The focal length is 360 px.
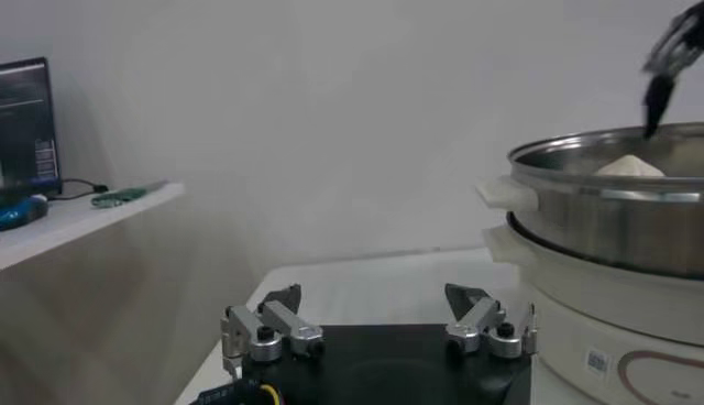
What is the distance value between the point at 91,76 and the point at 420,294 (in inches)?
30.08

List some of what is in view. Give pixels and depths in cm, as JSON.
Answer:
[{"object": "bun", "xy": [629, 166], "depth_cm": 39.6}, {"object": "steamer", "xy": [615, 232], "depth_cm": 27.4}]

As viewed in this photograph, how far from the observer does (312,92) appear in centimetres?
67.3

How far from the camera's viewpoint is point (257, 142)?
0.710m

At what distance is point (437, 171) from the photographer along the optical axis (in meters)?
0.681

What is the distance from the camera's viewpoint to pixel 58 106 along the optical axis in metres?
0.746

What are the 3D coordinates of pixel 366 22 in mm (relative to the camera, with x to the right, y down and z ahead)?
(20, -321, 631)

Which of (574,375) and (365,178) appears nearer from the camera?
(574,375)

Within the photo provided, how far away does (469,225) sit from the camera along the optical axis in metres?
0.700

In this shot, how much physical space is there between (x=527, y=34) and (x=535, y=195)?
40.4 centimetres

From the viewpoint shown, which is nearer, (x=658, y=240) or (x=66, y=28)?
(x=658, y=240)

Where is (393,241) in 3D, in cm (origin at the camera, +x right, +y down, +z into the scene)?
(7.6, 7.1, 72.7)

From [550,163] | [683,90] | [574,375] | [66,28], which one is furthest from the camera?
[66,28]

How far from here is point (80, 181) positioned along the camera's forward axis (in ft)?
2.504

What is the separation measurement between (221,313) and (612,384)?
0.739m

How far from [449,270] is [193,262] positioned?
21.57 inches

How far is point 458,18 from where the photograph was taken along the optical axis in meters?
0.610

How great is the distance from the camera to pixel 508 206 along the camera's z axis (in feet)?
1.136
